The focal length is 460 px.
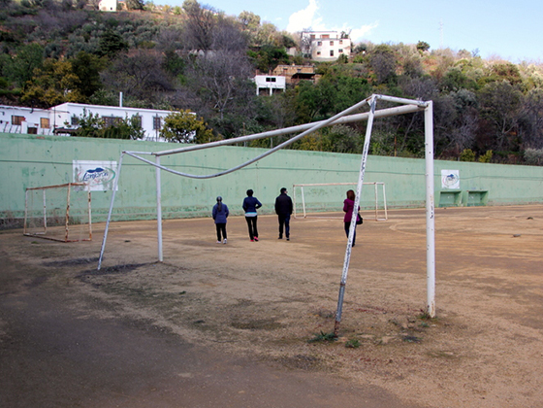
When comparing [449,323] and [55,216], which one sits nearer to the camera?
[449,323]

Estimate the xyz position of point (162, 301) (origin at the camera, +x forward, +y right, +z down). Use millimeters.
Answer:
(7219, -1716, 1533)

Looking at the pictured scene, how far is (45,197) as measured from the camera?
19.5 m

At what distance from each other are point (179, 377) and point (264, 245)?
969cm

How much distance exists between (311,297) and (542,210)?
32500 mm

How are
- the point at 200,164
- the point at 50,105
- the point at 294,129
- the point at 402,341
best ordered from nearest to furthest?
the point at 402,341
the point at 294,129
the point at 200,164
the point at 50,105

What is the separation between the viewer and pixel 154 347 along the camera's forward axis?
16.9ft

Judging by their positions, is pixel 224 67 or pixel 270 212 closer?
pixel 270 212

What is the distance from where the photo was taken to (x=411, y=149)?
56.1 meters

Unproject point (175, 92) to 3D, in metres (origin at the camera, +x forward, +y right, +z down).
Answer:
(62.14, -13.06, -15.02)

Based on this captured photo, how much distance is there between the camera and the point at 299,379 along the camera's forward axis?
4.22 m

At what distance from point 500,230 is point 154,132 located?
3206 cm

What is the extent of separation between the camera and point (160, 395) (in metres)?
3.89

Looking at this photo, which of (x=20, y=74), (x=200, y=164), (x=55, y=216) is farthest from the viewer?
(x=20, y=74)

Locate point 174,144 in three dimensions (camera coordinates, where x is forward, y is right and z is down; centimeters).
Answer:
(2613, -555, -339)

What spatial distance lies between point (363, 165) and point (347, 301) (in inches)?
95.1

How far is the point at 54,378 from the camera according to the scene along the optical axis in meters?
4.31

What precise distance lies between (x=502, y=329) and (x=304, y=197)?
2624 centimetres

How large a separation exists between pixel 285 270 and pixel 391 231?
968cm

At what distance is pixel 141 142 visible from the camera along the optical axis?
82.7ft

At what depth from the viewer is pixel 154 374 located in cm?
437

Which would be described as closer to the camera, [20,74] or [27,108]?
[27,108]

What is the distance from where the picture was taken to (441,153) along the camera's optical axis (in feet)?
184
